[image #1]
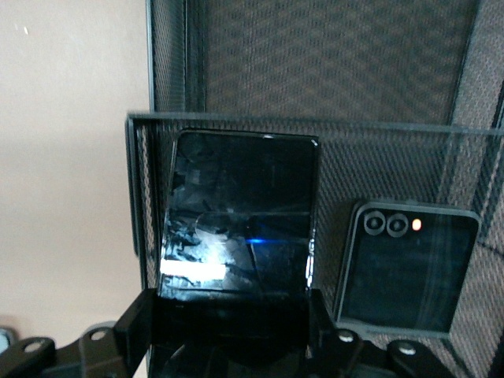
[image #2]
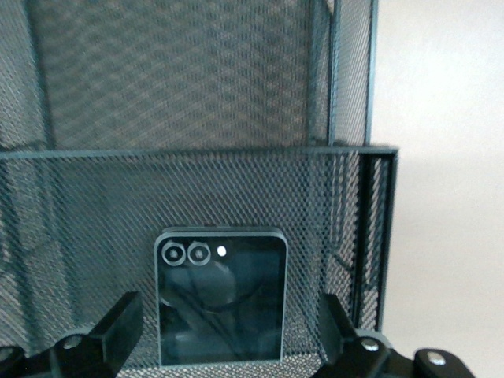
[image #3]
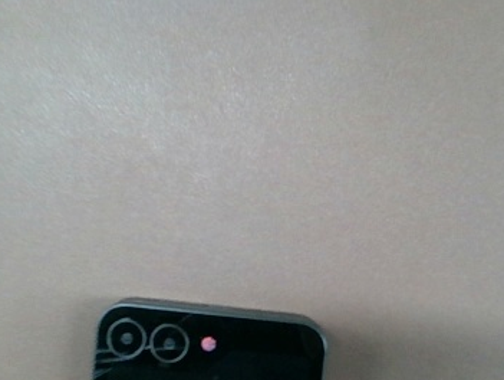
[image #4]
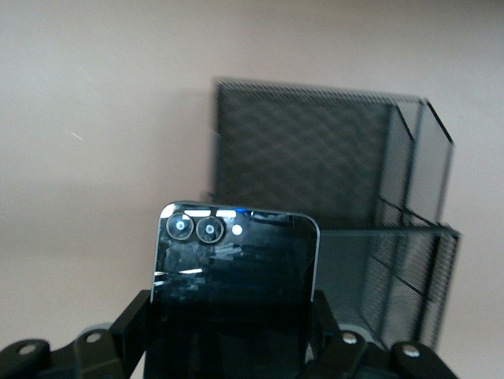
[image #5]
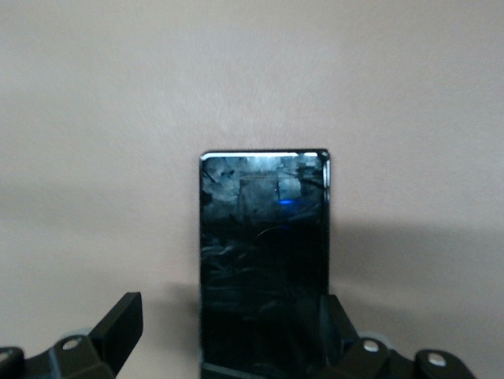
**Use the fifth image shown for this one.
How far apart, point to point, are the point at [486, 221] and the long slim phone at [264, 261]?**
About 0.122 m

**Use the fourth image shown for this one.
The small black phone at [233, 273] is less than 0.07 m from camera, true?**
No

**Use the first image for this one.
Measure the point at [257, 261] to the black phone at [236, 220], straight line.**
About 0.021 m

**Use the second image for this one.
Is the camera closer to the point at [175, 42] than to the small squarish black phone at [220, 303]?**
No

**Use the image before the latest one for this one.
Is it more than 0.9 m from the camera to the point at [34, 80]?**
No

